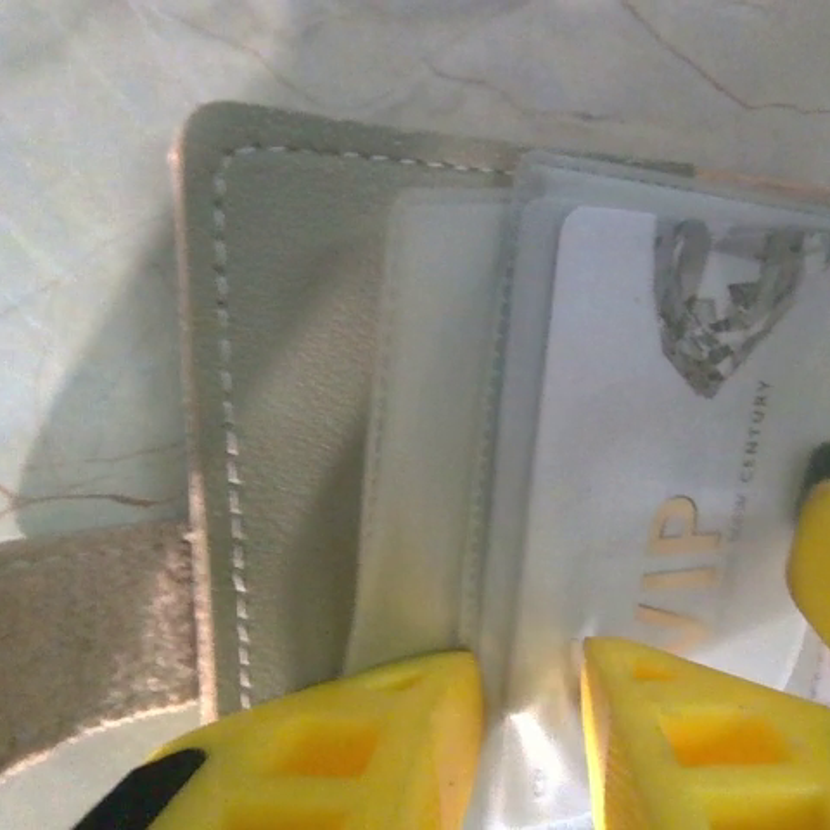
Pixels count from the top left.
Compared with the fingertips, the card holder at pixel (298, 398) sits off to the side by 2.2 cm left.
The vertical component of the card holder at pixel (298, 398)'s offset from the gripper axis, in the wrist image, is 4.4 cm up.
